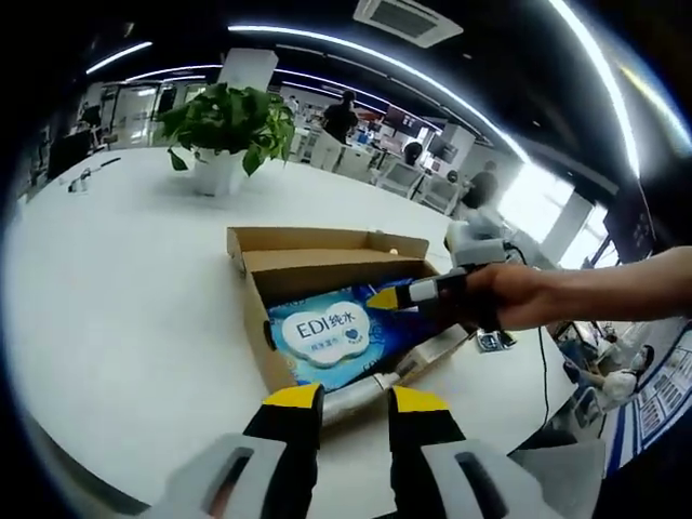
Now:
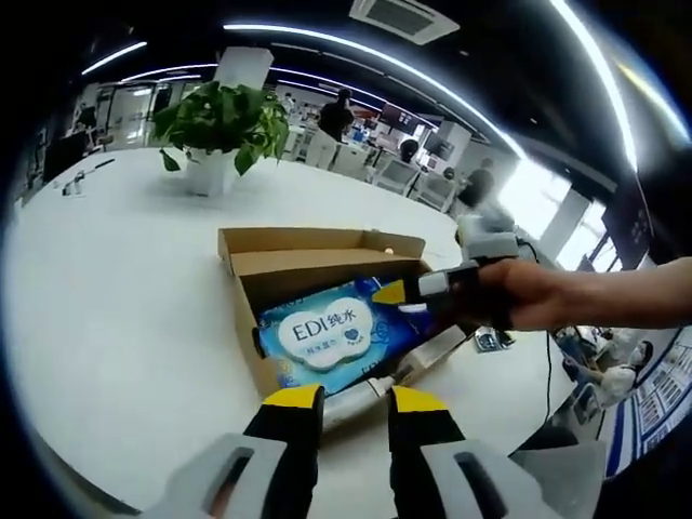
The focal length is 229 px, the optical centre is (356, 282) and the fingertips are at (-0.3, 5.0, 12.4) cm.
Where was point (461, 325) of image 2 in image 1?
[461, 325]
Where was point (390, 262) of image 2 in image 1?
[395, 262]
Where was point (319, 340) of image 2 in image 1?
[322, 338]
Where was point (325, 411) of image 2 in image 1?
[328, 407]
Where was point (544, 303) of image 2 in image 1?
[531, 302]
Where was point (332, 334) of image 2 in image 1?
[334, 333]
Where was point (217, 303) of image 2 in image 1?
[225, 301]
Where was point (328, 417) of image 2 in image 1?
[333, 409]
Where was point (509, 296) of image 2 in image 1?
[498, 298]
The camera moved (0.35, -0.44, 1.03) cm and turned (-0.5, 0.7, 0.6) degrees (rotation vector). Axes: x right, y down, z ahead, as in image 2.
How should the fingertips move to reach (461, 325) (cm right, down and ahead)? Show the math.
Match in image 1: (461, 325)
Lens distortion: small
With the camera's turn undone = (461, 325) rotated by (0.5, -0.7, -0.6) degrees = (458, 322)
Parallax in x = 458 − 461 = -3 px, too small to triangulate
Estimated depth ≈ 30.9 cm
Right of the camera ≈ 15.5 cm
Down from the camera ≈ 6.5 cm
Offset = (right, down, depth) − fingertips = (15.5, 6.5, 30.9) − (-0.3, 5.0, 12.4) = (15.8, 1.5, 18.5) cm
Would the fingertips close on that exact spot? no
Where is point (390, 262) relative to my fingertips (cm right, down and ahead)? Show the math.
Match in image 1: (395, 262)
Lens distortion: small
With the camera's turn undone = (395, 262) rotated by (0.5, -0.7, -0.6) degrees = (392, 260)
Parallax in x = 392 − 390 = 2 px, too small to triangulate
Estimated depth ≈ 32.8 cm
Right of the camera = (x − centre x) × depth / focal length = (390 − 356) × 32.8 / 229 = 4.9 cm
Down from the camera = (y − centre y) × depth / focal length = (262 − 282) × 32.8 / 229 = -2.9 cm
Offset = (right, down, depth) − fingertips = (4.9, -2.9, 32.8) − (-0.3, 5.0, 12.4) = (5.2, -7.9, 20.4) cm
Would the fingertips close on that exact spot? no
